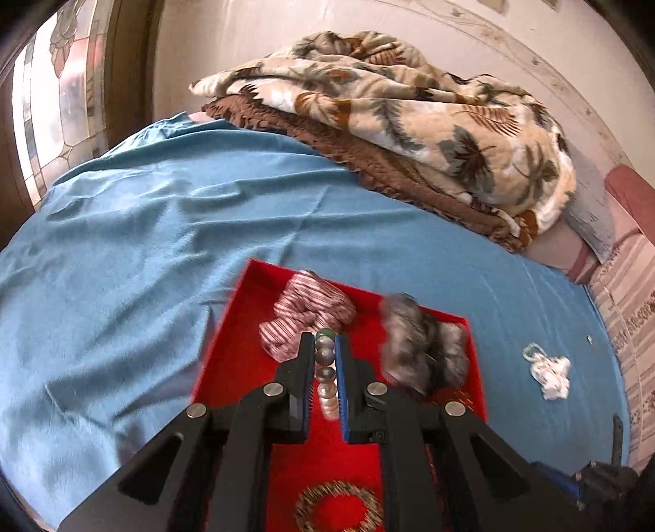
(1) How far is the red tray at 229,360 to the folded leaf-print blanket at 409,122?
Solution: Around 45.8 cm, point to point.
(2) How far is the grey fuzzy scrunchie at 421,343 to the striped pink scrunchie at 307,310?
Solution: Around 9.6 cm, point to point.
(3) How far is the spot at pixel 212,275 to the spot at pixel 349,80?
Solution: Around 45.8 cm, point to point.
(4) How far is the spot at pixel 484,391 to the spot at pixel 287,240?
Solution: Around 29.5 cm, point to point.
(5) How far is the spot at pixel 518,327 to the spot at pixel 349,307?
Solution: Around 30.8 cm, point to point.
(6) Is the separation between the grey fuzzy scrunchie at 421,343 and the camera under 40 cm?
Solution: yes
